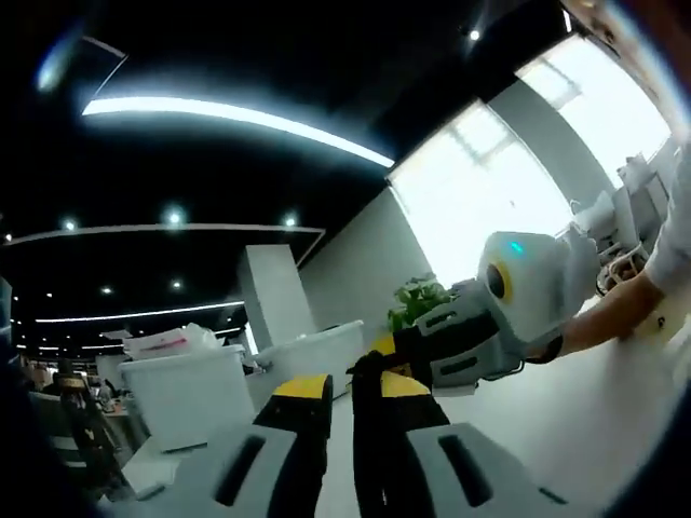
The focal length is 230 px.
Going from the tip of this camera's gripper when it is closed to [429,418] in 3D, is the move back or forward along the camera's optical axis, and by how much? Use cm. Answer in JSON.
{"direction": "back", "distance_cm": 6.3}

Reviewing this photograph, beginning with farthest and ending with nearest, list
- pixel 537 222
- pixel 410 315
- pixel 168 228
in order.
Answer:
pixel 168 228, pixel 537 222, pixel 410 315

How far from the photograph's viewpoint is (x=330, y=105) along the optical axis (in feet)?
6.149

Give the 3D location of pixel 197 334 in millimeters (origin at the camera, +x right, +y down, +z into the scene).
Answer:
(-442, 200, 512)

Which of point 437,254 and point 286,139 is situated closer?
point 286,139

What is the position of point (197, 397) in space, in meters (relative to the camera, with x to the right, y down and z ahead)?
(-0.432, 0.371, 0.436)

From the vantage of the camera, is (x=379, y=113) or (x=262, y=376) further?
(x=379, y=113)

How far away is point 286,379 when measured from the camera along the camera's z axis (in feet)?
2.054

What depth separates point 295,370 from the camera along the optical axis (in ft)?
2.063

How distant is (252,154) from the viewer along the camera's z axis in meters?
2.034

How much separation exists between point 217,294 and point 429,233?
4191 millimetres

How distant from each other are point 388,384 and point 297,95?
2.296 m

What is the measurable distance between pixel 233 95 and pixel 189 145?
0.651 metres

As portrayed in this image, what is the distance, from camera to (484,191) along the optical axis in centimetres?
218.3

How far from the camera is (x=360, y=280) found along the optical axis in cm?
353.5

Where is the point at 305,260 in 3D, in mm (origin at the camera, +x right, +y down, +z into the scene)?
(-1002, -57, 4648)

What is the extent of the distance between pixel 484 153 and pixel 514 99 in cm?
93.5

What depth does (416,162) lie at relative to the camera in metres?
2.779

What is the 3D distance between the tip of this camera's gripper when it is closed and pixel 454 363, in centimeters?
7.6

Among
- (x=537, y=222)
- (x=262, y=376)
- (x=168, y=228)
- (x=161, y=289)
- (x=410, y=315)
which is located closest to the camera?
(x=262, y=376)

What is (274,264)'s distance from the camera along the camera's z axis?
3.191 metres

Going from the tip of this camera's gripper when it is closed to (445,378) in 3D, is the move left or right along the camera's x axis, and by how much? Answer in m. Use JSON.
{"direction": "right", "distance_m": 0.065}

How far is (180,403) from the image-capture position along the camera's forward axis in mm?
396

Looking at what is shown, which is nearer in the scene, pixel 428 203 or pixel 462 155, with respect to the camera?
pixel 462 155

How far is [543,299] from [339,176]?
9.854 feet

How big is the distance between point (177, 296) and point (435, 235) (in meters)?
4.763

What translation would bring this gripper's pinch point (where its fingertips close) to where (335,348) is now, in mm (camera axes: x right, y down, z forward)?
(-61, 244, 630)
